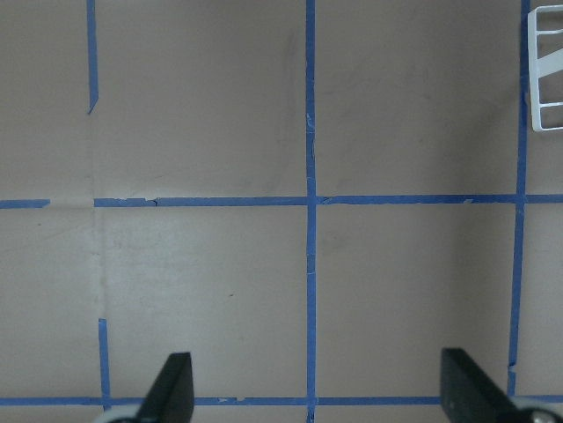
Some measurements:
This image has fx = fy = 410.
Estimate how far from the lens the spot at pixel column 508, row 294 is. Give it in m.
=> 0.476
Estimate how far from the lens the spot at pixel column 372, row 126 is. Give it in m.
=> 0.461
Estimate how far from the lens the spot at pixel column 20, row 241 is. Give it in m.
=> 0.477
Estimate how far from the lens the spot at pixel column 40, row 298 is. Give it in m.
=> 0.482
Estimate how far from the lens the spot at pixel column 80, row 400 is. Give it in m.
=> 0.493
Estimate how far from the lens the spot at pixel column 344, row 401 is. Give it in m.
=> 0.489
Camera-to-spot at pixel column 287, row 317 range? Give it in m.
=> 0.481
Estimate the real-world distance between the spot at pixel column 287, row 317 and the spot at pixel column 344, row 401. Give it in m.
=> 0.123
